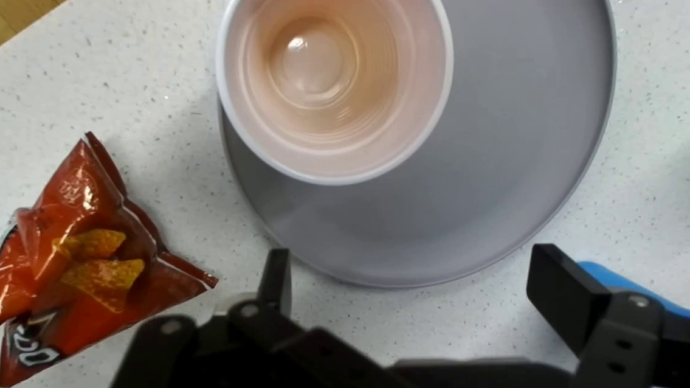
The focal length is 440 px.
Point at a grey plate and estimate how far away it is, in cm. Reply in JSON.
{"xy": [405, 230], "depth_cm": 33.3}
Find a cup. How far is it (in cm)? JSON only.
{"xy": [335, 65], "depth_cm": 28.3}
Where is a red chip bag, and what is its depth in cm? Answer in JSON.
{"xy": [86, 274], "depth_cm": 26.3}
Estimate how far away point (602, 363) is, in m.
0.083
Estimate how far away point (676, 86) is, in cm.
32.6
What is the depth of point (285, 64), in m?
0.278
